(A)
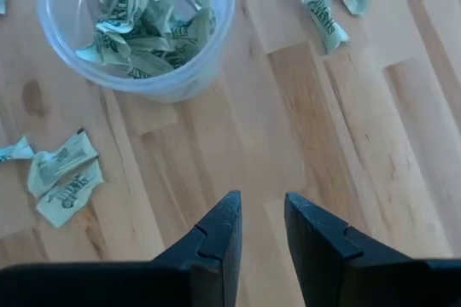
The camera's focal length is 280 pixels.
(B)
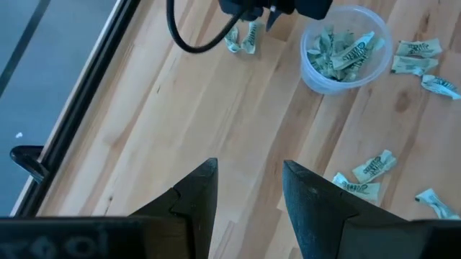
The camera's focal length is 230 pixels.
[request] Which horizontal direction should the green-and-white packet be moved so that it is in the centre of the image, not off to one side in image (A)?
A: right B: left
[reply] A
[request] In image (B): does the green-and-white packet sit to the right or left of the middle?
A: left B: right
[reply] B
